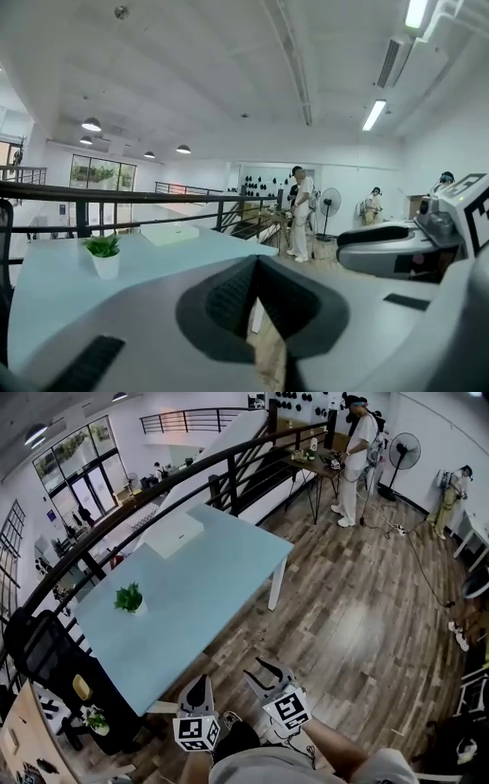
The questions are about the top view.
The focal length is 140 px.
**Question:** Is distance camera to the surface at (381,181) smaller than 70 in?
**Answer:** No

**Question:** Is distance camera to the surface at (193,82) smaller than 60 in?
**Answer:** No

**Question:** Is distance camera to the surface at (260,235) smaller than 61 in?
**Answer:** No

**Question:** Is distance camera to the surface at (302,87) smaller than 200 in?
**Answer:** Yes

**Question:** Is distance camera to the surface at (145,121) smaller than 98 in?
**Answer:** No

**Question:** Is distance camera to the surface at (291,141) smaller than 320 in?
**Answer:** Yes

